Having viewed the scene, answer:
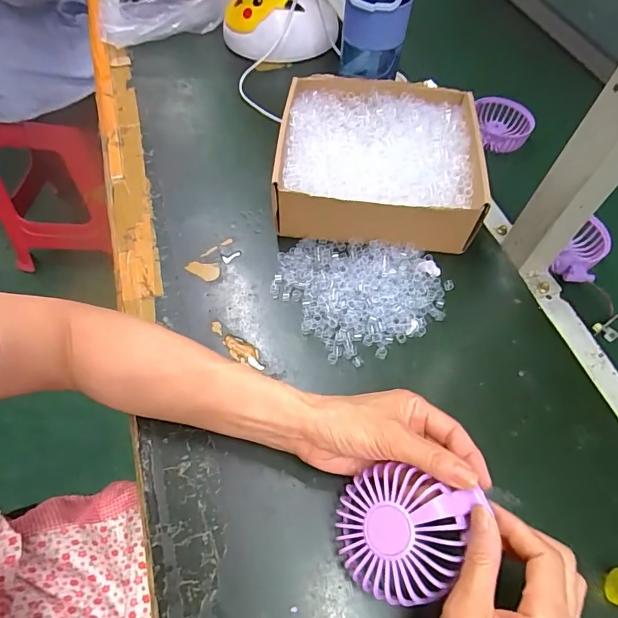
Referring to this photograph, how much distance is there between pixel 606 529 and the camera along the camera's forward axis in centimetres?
34.2

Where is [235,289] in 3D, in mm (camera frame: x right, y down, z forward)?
(-74, -19, 442)

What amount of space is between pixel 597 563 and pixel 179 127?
0.64 metres

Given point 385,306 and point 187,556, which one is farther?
point 385,306

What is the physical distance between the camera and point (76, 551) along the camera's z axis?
35.3 cm

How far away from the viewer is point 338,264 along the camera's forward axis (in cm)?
45.0

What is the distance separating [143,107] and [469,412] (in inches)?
22.12

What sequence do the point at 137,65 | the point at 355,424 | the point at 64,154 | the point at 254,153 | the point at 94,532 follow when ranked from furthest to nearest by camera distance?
the point at 64,154 → the point at 137,65 → the point at 254,153 → the point at 94,532 → the point at 355,424

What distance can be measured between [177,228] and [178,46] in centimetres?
37.3

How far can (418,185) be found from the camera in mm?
448

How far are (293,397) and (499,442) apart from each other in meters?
0.19

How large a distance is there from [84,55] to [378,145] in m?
0.72

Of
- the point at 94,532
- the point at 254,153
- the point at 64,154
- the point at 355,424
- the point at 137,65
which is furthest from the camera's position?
the point at 64,154

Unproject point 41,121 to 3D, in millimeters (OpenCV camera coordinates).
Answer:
(-561, -393, 936)

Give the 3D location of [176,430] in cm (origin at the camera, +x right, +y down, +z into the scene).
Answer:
(-10.9, 10.0, 36.1)

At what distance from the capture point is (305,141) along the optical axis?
0.48m

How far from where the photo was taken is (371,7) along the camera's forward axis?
0.48m

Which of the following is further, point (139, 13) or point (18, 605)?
point (139, 13)

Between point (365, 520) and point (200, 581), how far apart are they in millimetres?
126

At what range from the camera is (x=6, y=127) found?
0.93m

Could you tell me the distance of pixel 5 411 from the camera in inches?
39.68

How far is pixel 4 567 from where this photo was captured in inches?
10.78

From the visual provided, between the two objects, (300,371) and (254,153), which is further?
(254,153)
